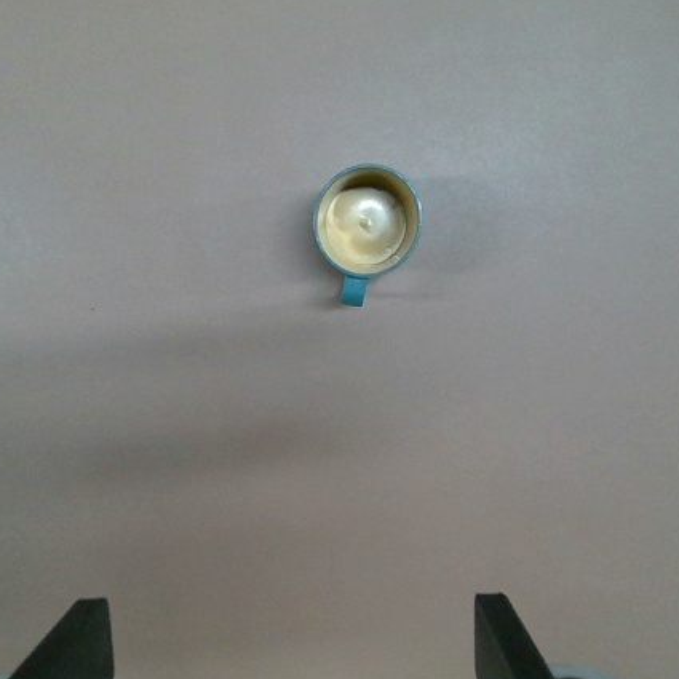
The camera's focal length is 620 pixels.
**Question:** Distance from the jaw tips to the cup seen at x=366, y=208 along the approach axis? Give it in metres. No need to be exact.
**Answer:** 0.41 metres

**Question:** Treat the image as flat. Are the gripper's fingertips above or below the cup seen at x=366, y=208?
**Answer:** Below

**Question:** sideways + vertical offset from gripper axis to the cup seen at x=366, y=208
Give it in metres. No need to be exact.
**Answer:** Right: 0.04 metres, up: 0.17 metres

